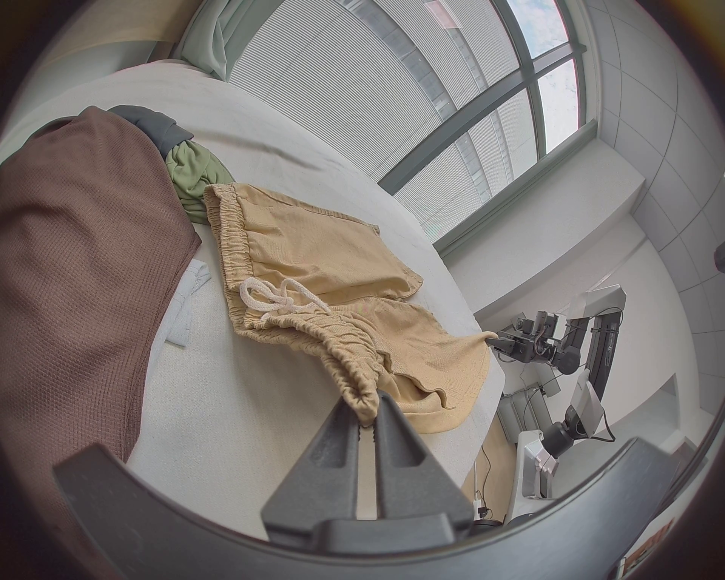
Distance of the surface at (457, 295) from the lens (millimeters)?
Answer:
In camera coordinates, the surface at (457, 295) has a depth of 1033 millimeters.
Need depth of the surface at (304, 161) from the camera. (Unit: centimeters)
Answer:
From the viewpoint of this photo, the surface at (304, 161) is 49 centimeters away.
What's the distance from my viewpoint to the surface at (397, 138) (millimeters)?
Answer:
The surface at (397, 138) has a depth from the camera of 1138 millimeters.
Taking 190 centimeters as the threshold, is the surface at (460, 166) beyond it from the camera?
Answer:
no
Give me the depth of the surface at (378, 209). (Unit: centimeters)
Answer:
From the lens, the surface at (378, 209) is about 79 centimeters away.
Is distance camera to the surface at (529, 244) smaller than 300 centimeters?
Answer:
yes
